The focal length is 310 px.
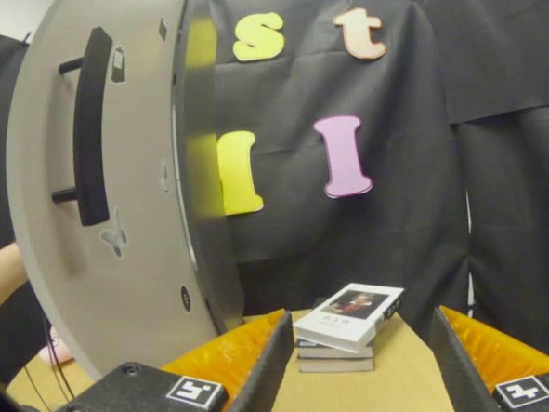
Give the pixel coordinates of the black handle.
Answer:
(90, 127)

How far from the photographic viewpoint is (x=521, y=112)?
1.689 feet

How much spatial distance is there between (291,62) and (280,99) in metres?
0.160

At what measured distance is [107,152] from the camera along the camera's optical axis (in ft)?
0.826

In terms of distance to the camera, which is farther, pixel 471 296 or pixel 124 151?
pixel 471 296

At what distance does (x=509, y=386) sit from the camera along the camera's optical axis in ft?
0.169

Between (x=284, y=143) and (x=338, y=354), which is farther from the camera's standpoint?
(x=284, y=143)

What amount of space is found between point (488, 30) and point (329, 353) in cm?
105.8

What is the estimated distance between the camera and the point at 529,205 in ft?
1.820

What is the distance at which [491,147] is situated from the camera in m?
0.649

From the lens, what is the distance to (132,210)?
11.96 inches

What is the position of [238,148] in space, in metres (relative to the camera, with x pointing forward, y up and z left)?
(0.907, 0.199, 0.118)

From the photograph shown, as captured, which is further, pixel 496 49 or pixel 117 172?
pixel 496 49

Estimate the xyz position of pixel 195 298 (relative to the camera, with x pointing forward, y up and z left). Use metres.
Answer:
(0.451, -0.164, 0.136)

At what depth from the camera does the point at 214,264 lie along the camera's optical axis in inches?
21.92

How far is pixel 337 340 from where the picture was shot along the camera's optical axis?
53.1cm

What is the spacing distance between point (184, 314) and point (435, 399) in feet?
1.486

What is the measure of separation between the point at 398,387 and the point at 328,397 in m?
0.140
